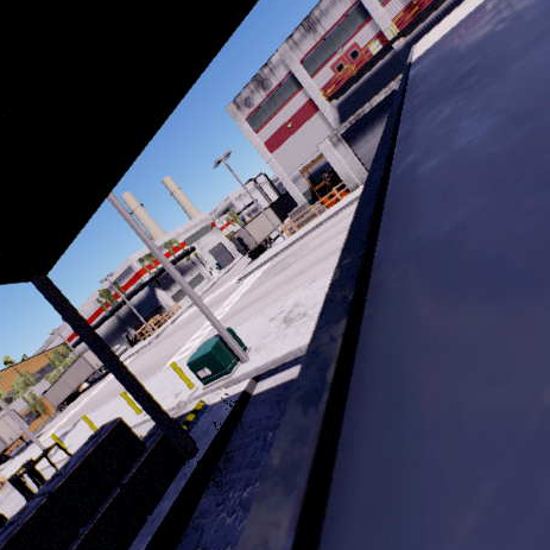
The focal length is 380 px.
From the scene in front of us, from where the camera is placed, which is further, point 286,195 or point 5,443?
point 286,195

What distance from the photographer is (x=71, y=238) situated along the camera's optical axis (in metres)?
7.43

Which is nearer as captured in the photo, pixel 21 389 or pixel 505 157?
pixel 505 157

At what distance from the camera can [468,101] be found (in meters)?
1.04

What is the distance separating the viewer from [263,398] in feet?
33.1

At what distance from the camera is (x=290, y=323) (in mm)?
12166

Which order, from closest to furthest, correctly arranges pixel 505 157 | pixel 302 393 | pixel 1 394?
pixel 302 393 → pixel 505 157 → pixel 1 394

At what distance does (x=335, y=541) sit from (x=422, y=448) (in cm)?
9

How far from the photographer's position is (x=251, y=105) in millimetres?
40816

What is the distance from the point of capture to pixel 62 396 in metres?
52.1

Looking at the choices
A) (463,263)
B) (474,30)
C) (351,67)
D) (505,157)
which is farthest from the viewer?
(351,67)

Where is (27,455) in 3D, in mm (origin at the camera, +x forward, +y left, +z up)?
(29581, 20250, -14768)

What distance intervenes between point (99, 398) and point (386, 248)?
1458 inches

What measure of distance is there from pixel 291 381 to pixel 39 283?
6.42 m

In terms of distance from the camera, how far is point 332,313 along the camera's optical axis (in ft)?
1.66

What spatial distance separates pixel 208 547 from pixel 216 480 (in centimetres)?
163

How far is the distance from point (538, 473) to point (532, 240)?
24cm

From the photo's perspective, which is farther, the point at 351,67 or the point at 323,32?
the point at 323,32

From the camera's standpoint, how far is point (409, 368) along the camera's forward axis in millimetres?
355

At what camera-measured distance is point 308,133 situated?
4012 cm

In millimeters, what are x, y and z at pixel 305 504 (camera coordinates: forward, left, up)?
(279, -22, -168)

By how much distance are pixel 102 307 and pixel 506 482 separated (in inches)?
2739

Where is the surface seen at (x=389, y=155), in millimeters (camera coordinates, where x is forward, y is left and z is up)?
(1119, -322, 343)
